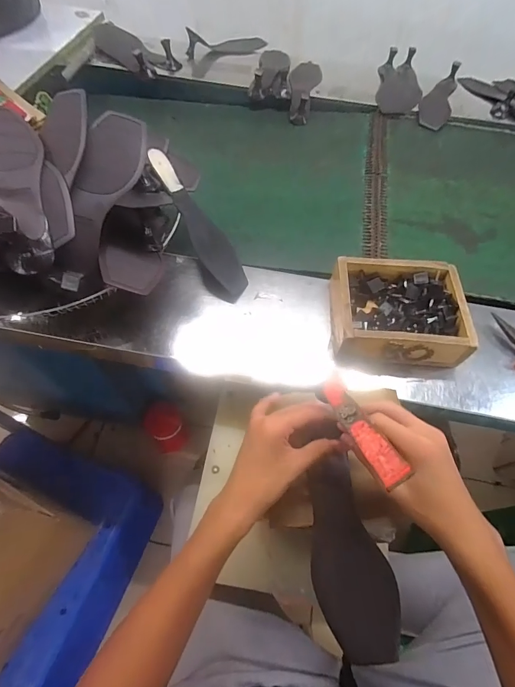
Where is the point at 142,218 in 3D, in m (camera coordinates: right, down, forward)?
(-0.161, -0.175, 0.499)

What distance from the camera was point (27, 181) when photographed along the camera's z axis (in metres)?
0.41

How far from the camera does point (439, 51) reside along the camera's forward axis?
145.8 cm

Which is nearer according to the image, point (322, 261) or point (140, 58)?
point (322, 261)

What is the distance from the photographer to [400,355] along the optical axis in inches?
19.52

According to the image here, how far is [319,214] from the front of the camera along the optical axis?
689 millimetres

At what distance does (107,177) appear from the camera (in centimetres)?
45.1

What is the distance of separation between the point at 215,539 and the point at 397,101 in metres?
1.06

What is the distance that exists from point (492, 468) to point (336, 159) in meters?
1.12

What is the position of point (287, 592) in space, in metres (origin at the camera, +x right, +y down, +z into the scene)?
(0.040, 0.340, 0.482)

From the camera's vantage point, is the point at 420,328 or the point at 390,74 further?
the point at 390,74

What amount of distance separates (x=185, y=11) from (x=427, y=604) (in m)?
2.24

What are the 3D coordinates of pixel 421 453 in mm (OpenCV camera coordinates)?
(144, 96, 312)

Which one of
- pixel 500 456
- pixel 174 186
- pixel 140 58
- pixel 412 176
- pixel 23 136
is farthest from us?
pixel 500 456

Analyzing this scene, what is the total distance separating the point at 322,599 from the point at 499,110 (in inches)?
44.46

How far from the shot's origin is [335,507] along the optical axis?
38.8 cm

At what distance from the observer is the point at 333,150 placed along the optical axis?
2.664 ft

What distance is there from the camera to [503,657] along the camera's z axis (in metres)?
0.29

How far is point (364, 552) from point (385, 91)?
1050 mm

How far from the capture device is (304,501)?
1.304 ft

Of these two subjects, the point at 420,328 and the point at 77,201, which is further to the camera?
the point at 420,328

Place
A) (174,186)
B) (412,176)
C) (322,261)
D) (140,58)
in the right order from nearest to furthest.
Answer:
(174,186) < (322,261) < (412,176) < (140,58)

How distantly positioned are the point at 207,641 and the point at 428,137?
1.07 metres
